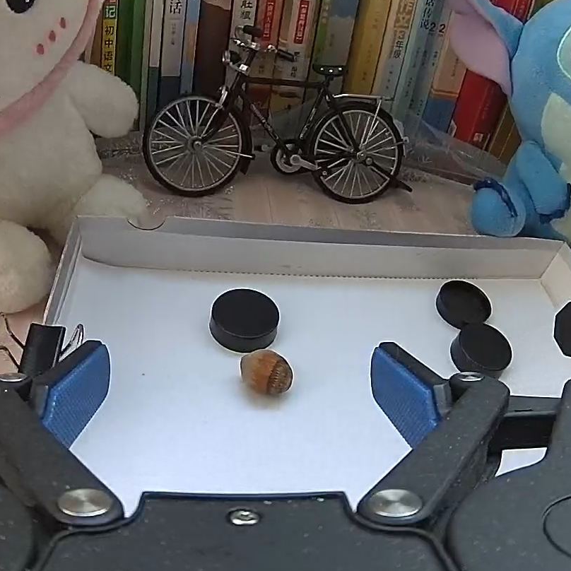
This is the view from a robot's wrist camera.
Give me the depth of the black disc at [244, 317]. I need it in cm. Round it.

25 cm

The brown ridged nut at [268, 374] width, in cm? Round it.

2 cm

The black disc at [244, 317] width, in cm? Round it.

3 cm

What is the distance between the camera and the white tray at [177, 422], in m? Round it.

0.21 m

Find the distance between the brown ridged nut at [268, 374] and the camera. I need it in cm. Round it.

22 cm

